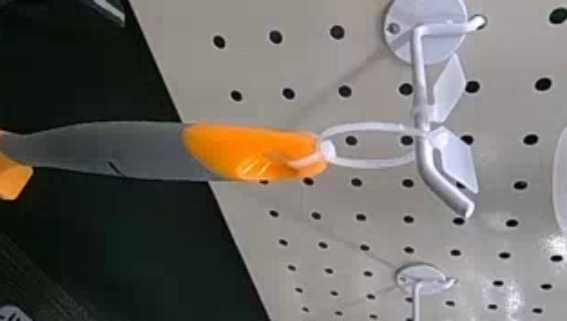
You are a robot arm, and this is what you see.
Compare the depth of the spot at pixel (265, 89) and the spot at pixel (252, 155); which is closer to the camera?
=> the spot at pixel (252, 155)
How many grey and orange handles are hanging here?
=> Just one.
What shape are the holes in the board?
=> The holes in the board are round.
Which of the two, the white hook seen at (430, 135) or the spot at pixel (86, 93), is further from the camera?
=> the spot at pixel (86, 93)
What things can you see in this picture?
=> There is a pale board full of holes, metal hooks mounted on it, and a grey and orange handle looped to a hook with a white tie.
